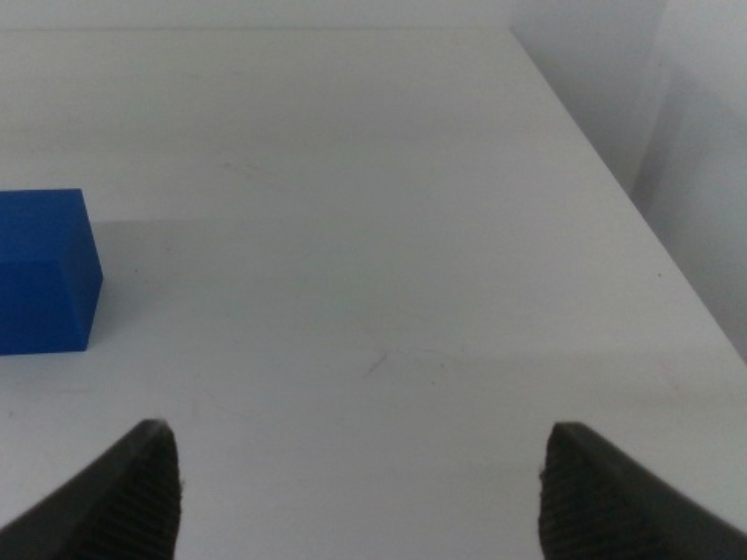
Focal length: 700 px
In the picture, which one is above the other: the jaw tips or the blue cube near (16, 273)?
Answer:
The blue cube near (16, 273)
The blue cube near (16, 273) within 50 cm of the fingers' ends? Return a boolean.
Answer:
True
